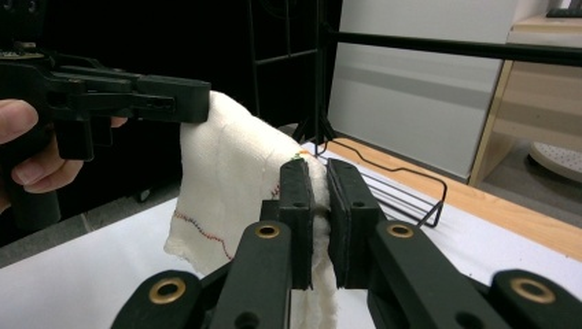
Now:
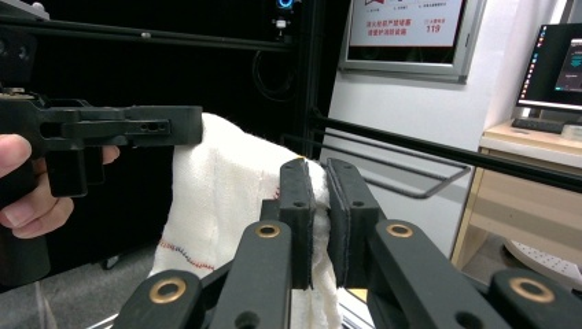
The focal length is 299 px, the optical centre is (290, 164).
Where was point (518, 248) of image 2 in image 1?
[544, 155]
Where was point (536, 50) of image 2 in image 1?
out of view
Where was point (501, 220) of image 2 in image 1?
[527, 122]
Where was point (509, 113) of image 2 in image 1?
[544, 6]
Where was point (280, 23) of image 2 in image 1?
out of view
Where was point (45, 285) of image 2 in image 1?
[91, 218]
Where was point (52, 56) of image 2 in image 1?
out of view
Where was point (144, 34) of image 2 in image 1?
out of view
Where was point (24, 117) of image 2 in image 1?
moved
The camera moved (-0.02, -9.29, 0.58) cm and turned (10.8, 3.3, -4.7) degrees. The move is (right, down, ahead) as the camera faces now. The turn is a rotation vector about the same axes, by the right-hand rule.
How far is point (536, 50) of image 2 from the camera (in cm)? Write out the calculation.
Same point in image 1: out of view, so can't triangulate
Estimated depth ≈ 131.9 cm
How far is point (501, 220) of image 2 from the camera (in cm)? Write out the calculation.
Same point in image 1: (527, 122)
Lens distortion: small
Corrected for the turn = (527, 122) rotated by (-10.8, -3.3, 4.7) degrees = (500, 197)
Shift in y = 197 - 220 = -23 px
Pixels from centre = 197 - 164 = 33 px
Depth = (focal length · move down - pixels from centre · move ahead) / shift = (299 · (-9.29) - 33 · 0.58) / (-23) = (-2777.71 - 19.14) / (-23) = -2796.85 / (-23) = 121.6 cm
